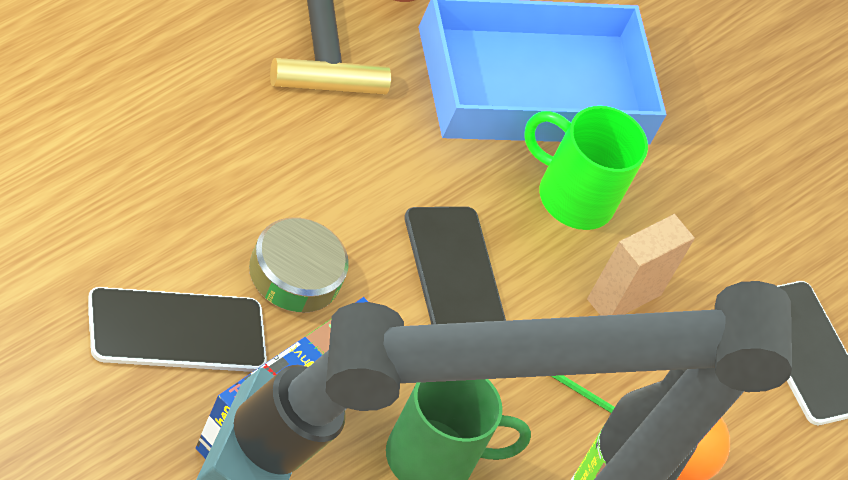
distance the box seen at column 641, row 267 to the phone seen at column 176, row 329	0.42 metres
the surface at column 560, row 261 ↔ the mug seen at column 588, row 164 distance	0.10 metres
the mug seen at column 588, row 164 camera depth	3.11 metres
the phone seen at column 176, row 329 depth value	2.97 metres
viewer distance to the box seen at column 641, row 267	3.05 metres
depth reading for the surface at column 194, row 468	2.91 metres
